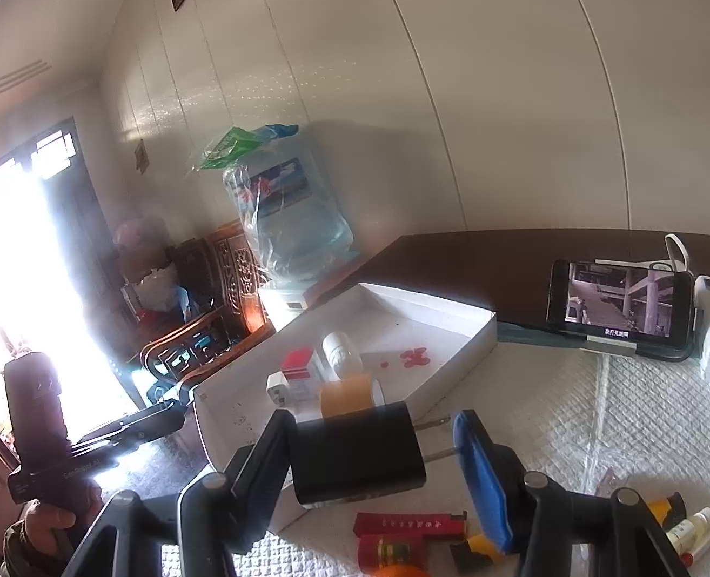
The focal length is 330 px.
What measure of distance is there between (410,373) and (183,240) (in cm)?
200.1

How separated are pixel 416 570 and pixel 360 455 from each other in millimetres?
110

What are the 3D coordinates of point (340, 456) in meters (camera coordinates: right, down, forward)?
(-0.005, 0.053, 0.096)

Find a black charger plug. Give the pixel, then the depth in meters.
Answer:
(355, 454), 0.096 meters

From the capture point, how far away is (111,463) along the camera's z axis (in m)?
0.15

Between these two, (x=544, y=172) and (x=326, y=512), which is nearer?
(x=326, y=512)

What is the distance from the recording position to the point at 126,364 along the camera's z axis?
6.009 feet

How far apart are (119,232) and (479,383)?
2.77 meters

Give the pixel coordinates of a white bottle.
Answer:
(339, 349)

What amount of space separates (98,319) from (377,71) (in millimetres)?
2614

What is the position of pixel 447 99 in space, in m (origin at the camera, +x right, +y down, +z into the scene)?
(0.194, -0.425, 0.635)

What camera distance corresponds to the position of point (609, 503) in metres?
0.05

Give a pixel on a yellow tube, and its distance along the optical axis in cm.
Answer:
(478, 548), 14.4 cm

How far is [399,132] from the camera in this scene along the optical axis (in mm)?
749

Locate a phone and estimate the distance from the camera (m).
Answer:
[620, 308], 0.244 m

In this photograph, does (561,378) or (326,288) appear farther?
(326,288)

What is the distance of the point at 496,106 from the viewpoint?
0.57m

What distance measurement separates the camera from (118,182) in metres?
2.16

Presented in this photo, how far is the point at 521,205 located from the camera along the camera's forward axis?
25.56 inches

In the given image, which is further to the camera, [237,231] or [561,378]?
[237,231]

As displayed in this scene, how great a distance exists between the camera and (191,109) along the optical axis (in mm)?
1236
